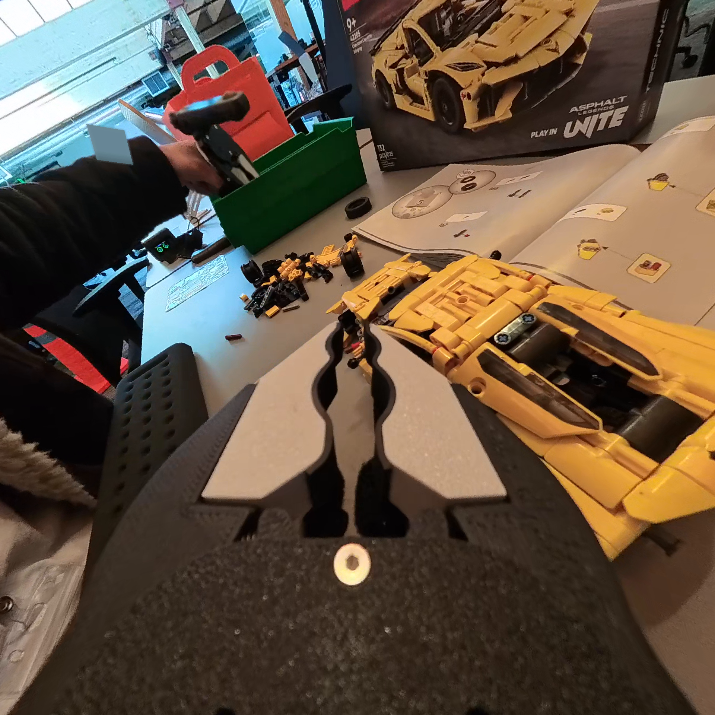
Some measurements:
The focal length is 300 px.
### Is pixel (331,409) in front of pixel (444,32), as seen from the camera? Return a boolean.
True

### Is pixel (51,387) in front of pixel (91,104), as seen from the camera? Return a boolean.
True

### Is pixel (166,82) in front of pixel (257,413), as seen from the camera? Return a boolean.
False

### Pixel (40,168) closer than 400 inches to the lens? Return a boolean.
True

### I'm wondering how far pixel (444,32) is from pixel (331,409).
Approx. 18.7 inches.

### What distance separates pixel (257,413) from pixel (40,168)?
Approx. 278.9 inches.

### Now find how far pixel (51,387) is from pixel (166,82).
Approx. 281.6 inches.

